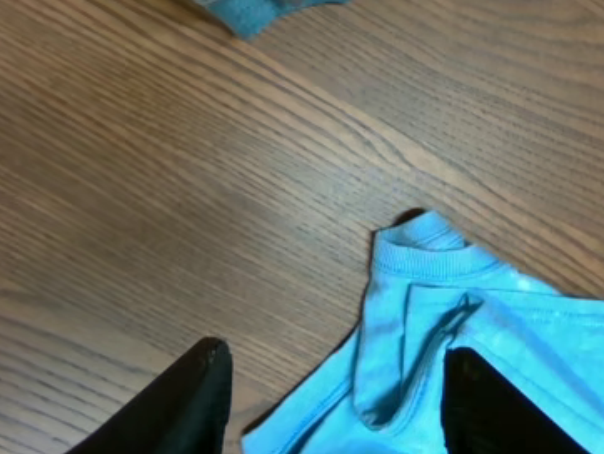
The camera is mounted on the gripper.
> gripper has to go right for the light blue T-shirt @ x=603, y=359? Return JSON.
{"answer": true}
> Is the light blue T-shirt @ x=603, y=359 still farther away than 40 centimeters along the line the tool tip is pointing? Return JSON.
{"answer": false}
